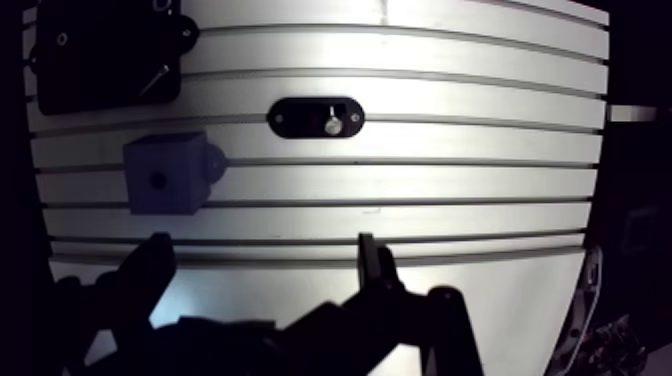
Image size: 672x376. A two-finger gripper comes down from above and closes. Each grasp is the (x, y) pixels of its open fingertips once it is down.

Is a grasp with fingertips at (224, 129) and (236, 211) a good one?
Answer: No

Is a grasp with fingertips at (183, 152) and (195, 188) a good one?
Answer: No

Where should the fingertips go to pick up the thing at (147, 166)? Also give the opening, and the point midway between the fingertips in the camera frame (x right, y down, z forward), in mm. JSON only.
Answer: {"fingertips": [[174, 131], [204, 208]], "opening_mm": 90, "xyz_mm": [-151, -30, 386]}

